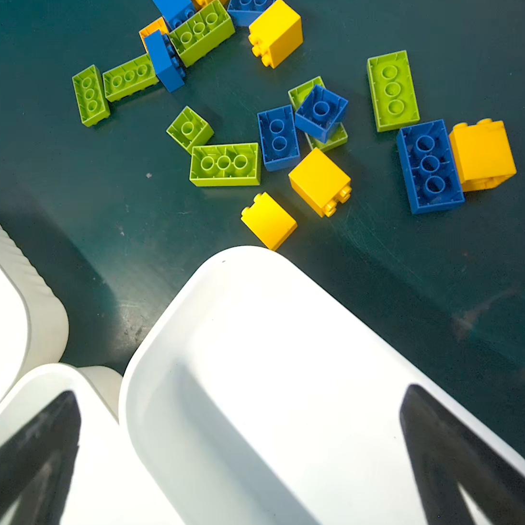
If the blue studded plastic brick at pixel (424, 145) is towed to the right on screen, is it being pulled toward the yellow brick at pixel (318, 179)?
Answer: no
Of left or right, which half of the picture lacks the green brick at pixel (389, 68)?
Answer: left
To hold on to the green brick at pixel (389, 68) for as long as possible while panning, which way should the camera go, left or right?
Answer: right
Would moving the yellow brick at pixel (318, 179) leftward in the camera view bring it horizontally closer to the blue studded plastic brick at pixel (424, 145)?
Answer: no
